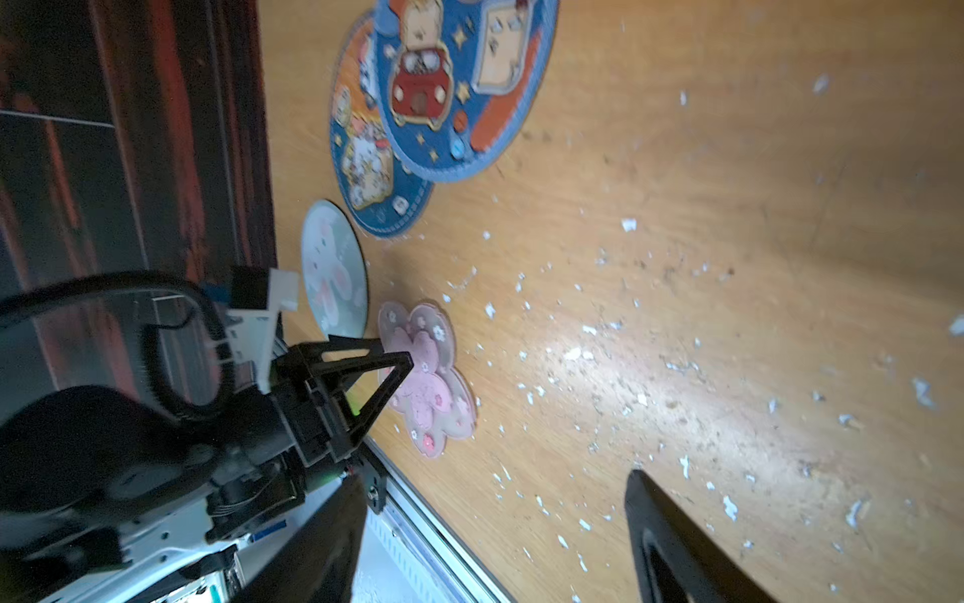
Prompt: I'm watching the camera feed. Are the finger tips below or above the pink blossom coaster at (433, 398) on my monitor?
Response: below

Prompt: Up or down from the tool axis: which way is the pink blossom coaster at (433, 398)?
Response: down

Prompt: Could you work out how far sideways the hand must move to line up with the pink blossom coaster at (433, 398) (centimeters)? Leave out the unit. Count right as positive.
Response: -5.0

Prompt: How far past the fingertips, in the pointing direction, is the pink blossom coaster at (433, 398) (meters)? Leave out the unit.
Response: 0.184

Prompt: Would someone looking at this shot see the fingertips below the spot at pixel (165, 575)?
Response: no

